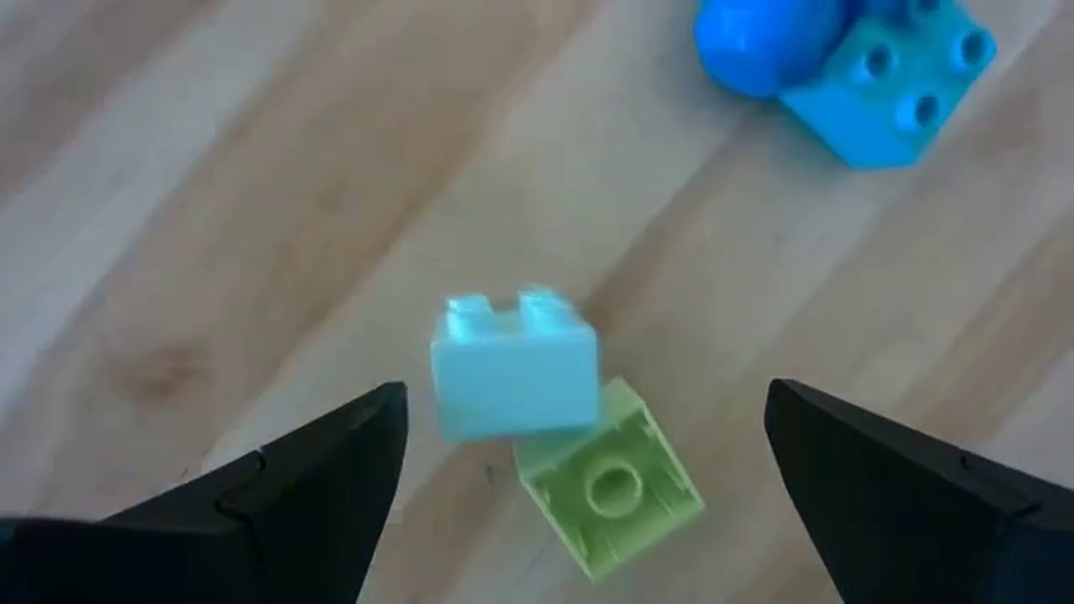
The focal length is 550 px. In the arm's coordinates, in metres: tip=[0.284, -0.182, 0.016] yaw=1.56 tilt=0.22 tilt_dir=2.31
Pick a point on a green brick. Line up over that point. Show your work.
Green brick: at (601, 475)
Spot straight below the gripper: (591, 401)
Offset right in the picture ≈ 0.004 m
Offset up in the picture ≈ -0.020 m
Picture right, in the arm's axes = (cos(yaw), sin(yaw)) = (cos(1.56), sin(1.56)) = (0.011, 1.000)
Picture up, in the arm's axes = (-sin(yaw), cos(yaw)) = (-1.000, 0.011)
Move = offset right * picture right + offset up * picture up = 0.004 * (0.011, 1.000) + (-0.020) * (-1.000, 0.011) = (0.020, 0.004) m
Target = tip + move = (0.284, -0.182) + (0.020, 0.004) = (0.304, -0.178) m
Distance to move = sqrt(0.020^2 + 0.004^2) = 0.02040 m
Lined up already (within 0.02 m)? 0.02040 >= 0.02, so no
